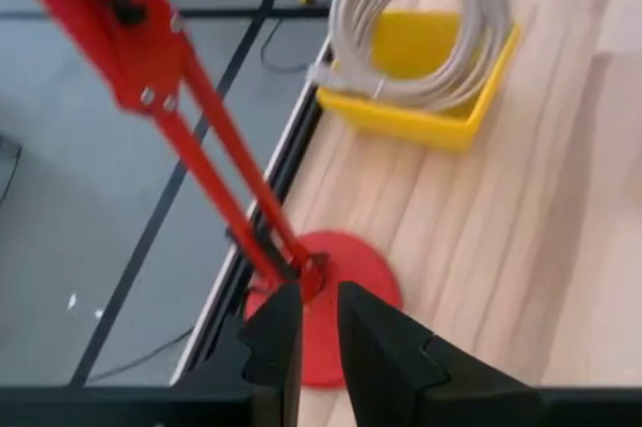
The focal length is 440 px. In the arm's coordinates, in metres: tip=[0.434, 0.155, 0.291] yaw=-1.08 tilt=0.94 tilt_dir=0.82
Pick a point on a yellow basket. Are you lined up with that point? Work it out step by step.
Yellow basket: pixel (414, 34)
Spot straight below the gripper: (448, 421)
Offset right in the image ≈ 0.039 m (measured in the arm's xy plane; from this camera angle, the point appears left of the landing spot)
Offset up in the image ≈ 0.343 m
Image right, in the arm's axes = (cos(yaw), sin(yaw)) = (cos(-1.08), sin(-1.08)) = (0.471, -0.882)
Image up, in the arm's axes = (-sin(yaw), cos(yaw)) = (0.882, 0.471)
Move = offset right × image right + offset up × image up = 0.039 × (0.471, -0.882) + 0.343 × (0.882, 0.471) = (0.321, 0.127) m
Target = tip + move = (0.434, 0.155) + (0.321, 0.127) = (0.755, 0.282) m
Length of the move = √(0.321² + 0.127²) = 0.345 m
Lined up (within 0.02 m)? 0.345 ≥ 0.02, so no
